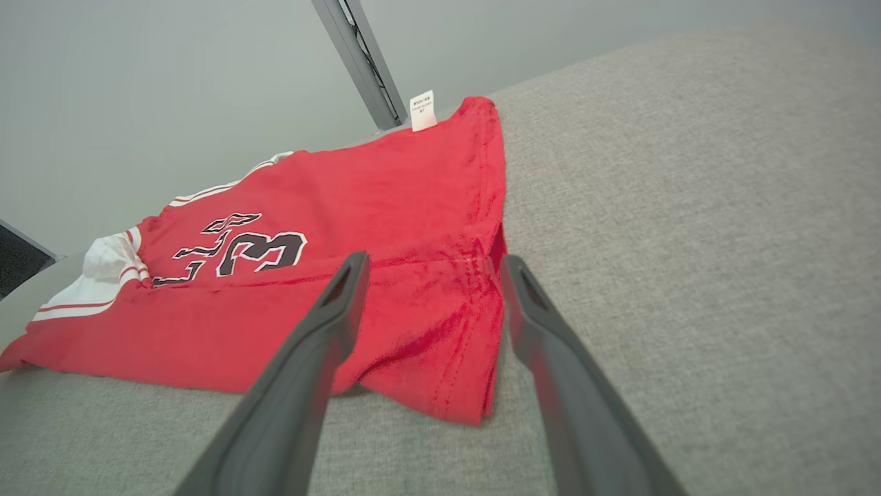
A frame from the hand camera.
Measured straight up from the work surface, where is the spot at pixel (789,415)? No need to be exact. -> Around 0 mm.
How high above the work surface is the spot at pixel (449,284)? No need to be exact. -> Around 16 mm.
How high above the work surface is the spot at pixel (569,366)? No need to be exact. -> Around 62 mm.
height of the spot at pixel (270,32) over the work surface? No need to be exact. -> Around 73 mm.
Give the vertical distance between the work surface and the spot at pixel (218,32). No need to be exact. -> Around 101 mm.
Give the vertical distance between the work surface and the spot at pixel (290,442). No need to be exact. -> Around 82 mm.
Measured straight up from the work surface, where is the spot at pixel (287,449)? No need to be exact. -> Around 82 mm.
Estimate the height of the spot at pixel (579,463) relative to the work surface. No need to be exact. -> Around 65 mm.
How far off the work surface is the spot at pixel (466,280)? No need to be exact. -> Around 15 mm.
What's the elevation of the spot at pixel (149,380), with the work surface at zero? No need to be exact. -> Around 0 mm.
